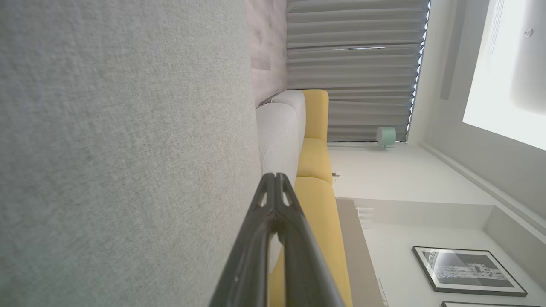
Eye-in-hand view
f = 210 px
Find the distance between pixel (436,102) and the camera.
Answer: 3.15 meters.
Let me know how far beyond pixel (91,142) pixel (467,134) sits along the viewing direction.
Answer: 2.38 meters.
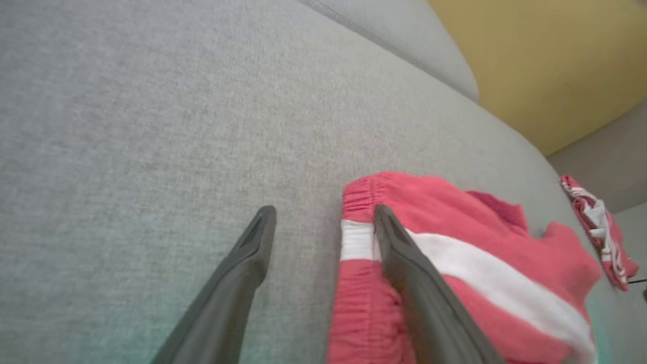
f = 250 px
Find the distance between pixel (350,280) and the camera.
Answer: 0.11 meters.
